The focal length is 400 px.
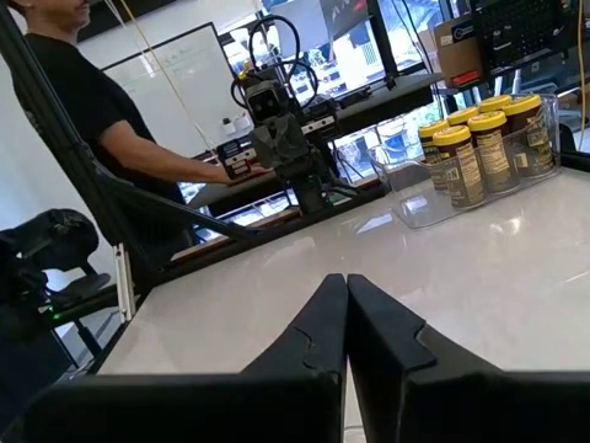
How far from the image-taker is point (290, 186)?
0.761m

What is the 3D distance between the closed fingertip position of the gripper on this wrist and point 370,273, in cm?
40.8

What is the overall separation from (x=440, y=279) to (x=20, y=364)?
109.97 inches

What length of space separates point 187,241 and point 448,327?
2.306ft

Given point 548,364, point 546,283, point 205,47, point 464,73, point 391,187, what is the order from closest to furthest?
point 548,364 < point 546,283 < point 391,187 < point 464,73 < point 205,47

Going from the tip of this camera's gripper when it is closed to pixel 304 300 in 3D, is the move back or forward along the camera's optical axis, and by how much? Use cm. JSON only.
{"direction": "forward", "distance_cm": 40.2}

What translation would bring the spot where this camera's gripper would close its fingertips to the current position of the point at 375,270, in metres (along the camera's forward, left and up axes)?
(0.400, -0.089, -0.043)

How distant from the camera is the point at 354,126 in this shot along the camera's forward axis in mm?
1031

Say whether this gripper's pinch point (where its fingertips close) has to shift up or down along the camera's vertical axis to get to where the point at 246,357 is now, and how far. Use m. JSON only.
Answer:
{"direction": "down", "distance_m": 0.132}

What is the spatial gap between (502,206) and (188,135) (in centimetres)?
301.7

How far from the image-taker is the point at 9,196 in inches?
123.25

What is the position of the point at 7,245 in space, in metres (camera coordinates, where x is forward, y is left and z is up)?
(0.762, 0.536, -0.045)

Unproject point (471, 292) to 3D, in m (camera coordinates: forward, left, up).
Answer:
(0.390, -0.176, -0.070)

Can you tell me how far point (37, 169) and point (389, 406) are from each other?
3.741m

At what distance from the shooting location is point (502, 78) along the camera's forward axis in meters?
2.393

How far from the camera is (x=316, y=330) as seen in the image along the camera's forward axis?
72mm

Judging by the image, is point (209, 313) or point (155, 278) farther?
point (155, 278)

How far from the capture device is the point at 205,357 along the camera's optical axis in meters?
0.479

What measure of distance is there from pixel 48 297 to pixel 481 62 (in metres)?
2.343

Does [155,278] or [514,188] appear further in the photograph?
[155,278]

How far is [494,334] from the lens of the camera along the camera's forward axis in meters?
0.327

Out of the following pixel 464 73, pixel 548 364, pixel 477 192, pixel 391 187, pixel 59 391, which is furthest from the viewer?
pixel 464 73

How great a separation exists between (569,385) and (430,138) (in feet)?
1.883

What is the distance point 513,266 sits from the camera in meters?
0.400

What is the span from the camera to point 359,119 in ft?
3.367

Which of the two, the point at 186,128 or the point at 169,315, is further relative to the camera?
the point at 186,128

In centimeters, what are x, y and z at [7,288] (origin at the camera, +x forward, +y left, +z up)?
(77.9, 54.9, -12.8)
